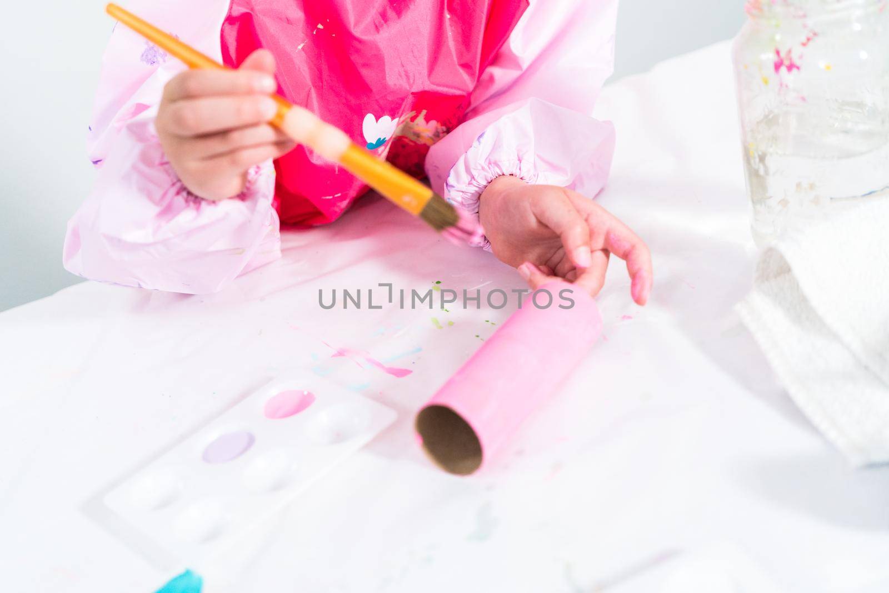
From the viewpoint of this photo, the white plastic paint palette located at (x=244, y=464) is 20 in away.
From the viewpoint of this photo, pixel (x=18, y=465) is 21 in away.
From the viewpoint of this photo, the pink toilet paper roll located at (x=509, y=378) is 20 in away.
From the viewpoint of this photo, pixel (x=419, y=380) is 22 in away.
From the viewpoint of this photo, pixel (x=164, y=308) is 26 in away.
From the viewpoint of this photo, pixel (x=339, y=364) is 23 in away.
